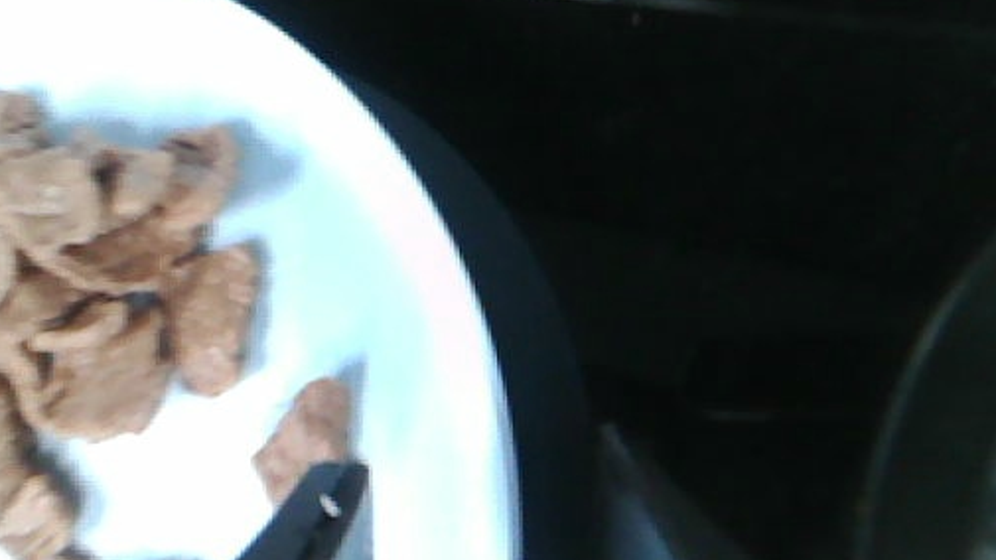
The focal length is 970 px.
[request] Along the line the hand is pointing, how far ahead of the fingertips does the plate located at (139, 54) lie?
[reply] Around 7.1 centimeters.
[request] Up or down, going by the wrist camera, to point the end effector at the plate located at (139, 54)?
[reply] Up.
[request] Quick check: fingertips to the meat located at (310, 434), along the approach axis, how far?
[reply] Around 4.1 centimeters.
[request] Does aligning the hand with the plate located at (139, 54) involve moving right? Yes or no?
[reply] No.
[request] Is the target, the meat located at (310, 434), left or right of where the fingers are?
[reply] Left.
